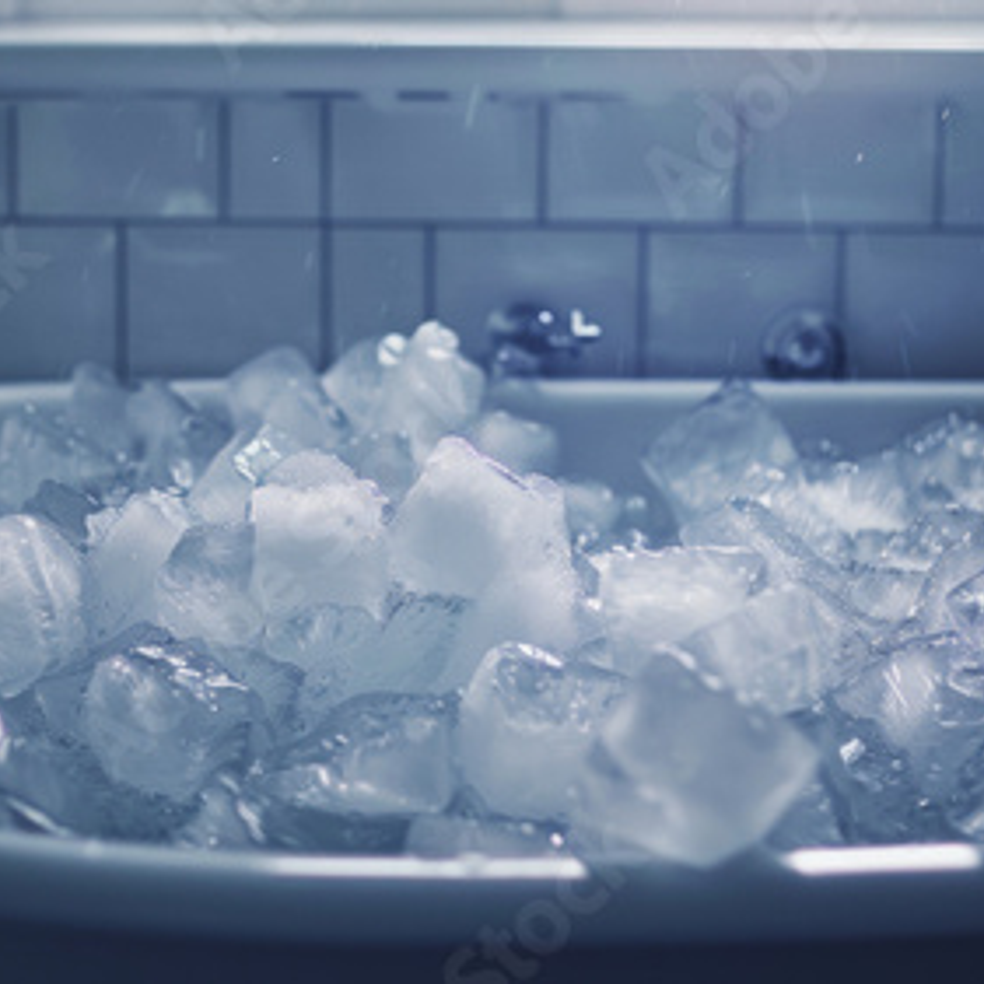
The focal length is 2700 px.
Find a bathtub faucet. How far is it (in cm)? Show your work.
Position in the image: (537, 341)
Endpoints: (492, 344), (600, 334)
Apparent span = sqrt((600 - 492)^2 + (344 - 334)^2) = 108 px
Actual span: about 7.5 cm
Depth = focal length * actual span / apparent span = 2700 * 7.5 / 108 = 187.5 cm
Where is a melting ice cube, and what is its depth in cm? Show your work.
Position in the image: (688, 768)
Endpoints: (583, 786), (817, 754)
Apparent span = sqrt((817 - 583)^2 + (786 - 754)^2) = 236 px
Actual span: about 9.6 cm
Depth = focal length * actual span / apparent span = 2700 * 9.6 / 236 = 109.8 cm
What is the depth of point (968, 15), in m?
2.050
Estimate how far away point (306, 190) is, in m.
1.909
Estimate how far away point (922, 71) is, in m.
1.824
